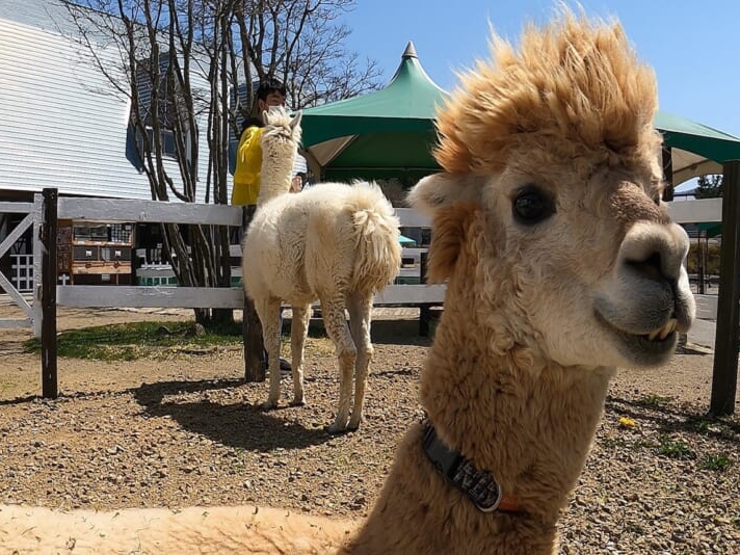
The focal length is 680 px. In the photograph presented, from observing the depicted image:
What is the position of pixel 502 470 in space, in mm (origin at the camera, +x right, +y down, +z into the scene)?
(305, 444, 1558)

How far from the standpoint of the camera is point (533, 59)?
70.6 inches

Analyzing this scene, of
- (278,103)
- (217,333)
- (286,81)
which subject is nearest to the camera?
(278,103)

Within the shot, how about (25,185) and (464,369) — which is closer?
(464,369)

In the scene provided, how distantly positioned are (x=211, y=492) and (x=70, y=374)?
4.33 m

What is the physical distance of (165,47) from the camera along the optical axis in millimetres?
18960

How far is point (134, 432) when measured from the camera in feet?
16.8

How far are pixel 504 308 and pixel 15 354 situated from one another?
928 centimetres

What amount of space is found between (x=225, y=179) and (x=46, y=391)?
618 cm

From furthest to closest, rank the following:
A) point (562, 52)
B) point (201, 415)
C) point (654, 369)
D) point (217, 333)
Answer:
point (217, 333) → point (201, 415) → point (562, 52) → point (654, 369)

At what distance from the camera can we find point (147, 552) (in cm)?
181

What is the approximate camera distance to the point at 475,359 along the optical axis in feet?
5.53

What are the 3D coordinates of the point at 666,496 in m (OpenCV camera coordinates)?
(1.70, 1.26, 3.87)

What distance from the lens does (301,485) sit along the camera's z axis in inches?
162

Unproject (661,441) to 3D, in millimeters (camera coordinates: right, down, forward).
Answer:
(2118, 1189, 4891)

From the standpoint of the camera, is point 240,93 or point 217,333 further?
point 240,93

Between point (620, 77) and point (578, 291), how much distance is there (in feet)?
1.88

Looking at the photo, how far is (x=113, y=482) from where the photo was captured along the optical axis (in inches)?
163

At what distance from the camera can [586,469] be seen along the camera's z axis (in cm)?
426

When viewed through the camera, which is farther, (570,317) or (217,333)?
(217,333)

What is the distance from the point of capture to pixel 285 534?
187 centimetres

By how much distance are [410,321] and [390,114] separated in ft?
20.0

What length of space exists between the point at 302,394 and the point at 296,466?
1.64 metres
